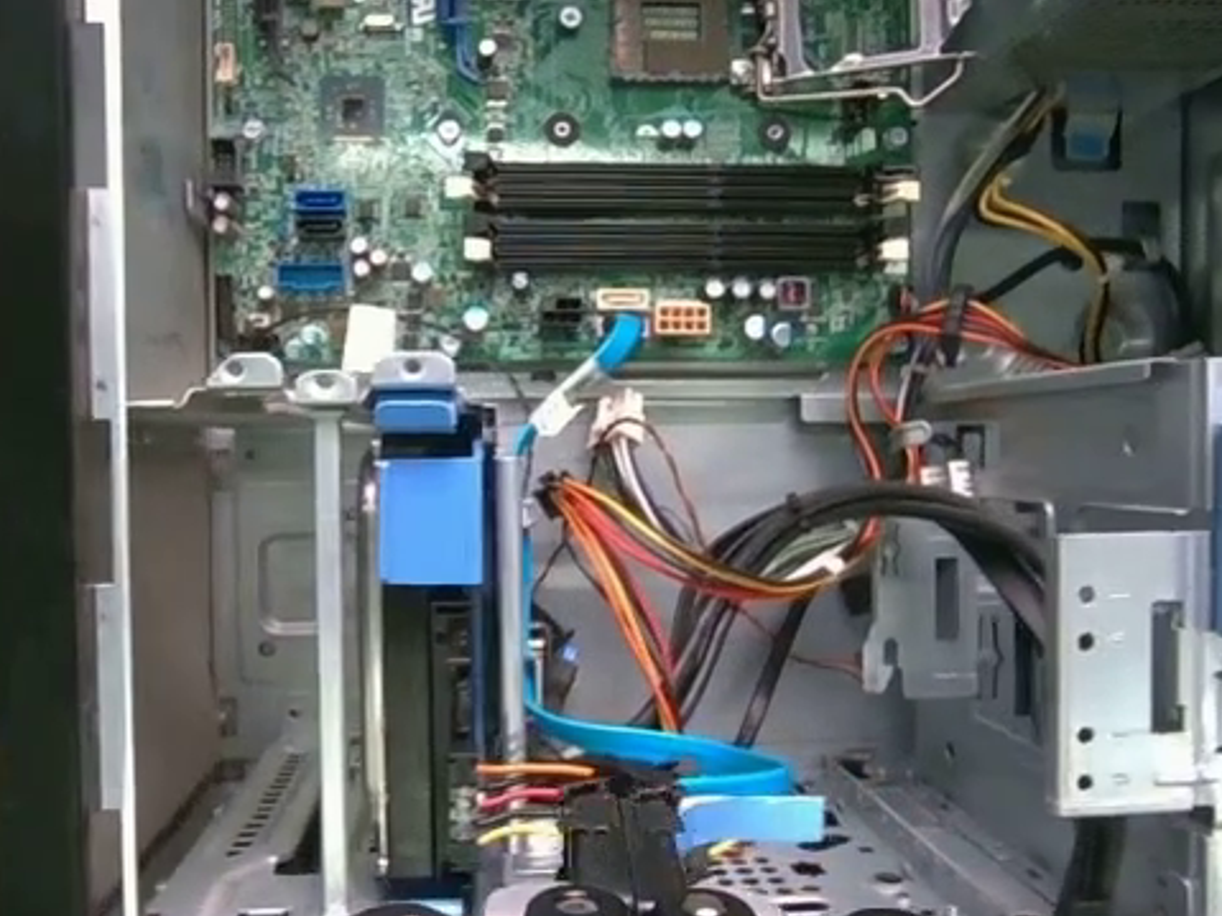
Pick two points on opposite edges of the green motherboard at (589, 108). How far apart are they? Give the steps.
True size ≈ 24.0 cm
Opposite edges: (213, 108), (906, 108)
Apparent size = 906 - 213 = 693 px
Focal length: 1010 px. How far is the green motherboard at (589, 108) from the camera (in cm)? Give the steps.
Distance = focal length × true size / apparent size = 1010 × 24.0 / 693 = 35.0 cm
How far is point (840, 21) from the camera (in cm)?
35.2
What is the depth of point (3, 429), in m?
0.19
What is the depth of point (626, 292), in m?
0.34
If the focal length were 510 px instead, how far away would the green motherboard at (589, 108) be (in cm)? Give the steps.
Distance = focal length × true size / apparent size = 510 × 24.0 / 693 = 17.7 cm
